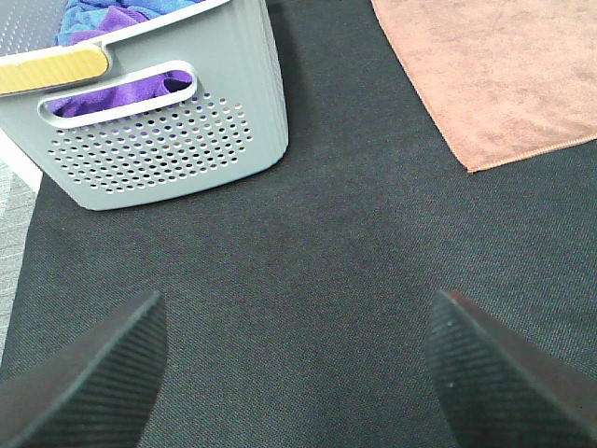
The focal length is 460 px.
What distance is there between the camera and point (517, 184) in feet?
1.35

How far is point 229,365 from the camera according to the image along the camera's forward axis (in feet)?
1.17

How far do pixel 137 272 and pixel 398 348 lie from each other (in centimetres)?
23.9

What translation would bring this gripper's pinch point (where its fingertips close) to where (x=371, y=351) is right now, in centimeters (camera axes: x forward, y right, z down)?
(22.6, 5.6, 7.9)

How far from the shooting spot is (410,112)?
0.49 m

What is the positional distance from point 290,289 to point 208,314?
71 mm

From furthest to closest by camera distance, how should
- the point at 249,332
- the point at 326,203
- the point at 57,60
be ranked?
the point at 326,203, the point at 249,332, the point at 57,60

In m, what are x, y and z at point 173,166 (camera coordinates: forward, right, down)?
(0.424, -0.114, -0.034)

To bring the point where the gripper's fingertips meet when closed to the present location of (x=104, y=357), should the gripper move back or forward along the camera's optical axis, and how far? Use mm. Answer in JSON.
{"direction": "back", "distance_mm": 36}

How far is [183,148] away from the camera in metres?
0.41

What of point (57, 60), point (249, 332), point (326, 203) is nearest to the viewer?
point (57, 60)

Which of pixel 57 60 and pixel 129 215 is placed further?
pixel 129 215

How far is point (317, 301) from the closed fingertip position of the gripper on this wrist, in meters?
0.26

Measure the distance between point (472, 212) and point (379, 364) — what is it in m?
0.16

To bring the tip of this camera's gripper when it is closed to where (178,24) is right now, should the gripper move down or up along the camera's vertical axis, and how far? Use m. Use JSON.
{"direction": "up", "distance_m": 0.153}

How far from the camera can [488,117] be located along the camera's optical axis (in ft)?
1.52

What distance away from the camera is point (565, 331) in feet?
1.09

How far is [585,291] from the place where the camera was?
1.139ft

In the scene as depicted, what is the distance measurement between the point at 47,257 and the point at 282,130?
0.26 metres

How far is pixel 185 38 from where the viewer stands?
1.061 ft

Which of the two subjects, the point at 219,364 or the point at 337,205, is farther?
the point at 337,205

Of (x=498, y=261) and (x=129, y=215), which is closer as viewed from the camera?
(x=498, y=261)

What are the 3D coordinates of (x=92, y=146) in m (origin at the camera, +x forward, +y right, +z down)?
(0.387, -0.171, -0.048)

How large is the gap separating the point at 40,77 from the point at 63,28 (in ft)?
0.76

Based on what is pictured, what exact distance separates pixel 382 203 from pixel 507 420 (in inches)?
13.64

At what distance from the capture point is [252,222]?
0.43 m

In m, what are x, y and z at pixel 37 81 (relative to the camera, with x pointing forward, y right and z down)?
(0.322, -0.180, -0.084)
